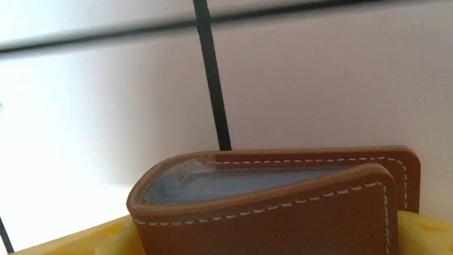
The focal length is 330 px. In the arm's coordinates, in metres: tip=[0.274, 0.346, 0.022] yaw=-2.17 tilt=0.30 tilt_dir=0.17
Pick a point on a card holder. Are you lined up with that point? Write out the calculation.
Card holder: pixel (279, 248)
Spot straight below the gripper: (270, 231)
Gap right in the picture ≈ 0.005 m
Gap up in the picture ≈ 0.006 m, ignoring height (the point only appears below the landing spot because of the viewpoint)
Picture right, in the arm's axes = (cos(yaw), sin(yaw)) = (cos(-2.17), sin(-2.17)) = (-0.564, -0.826)
Picture up, in the arm's axes = (-sin(yaw), cos(yaw)) = (0.826, -0.564)
Move = gap right × picture right + gap up × picture up = 0.005 × (-0.564, -0.826) + 0.006 × (0.826, -0.564) = (0.002, -0.008) m
Target = tip + move = (0.274, 0.346) + (0.002, -0.008) = (0.276, 0.338) m
Distance to move = √(0.002² + (-0.008)²) = 0.008 m
Lined up (within 0.02 m)? 0.008 < 0.02, so yes
